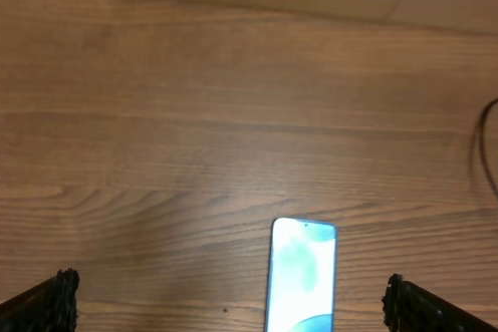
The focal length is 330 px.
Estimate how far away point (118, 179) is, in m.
0.372
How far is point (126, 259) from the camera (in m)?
0.356
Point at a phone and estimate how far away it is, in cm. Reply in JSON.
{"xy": [299, 317], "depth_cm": 35.7}
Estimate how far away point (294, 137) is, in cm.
40.6
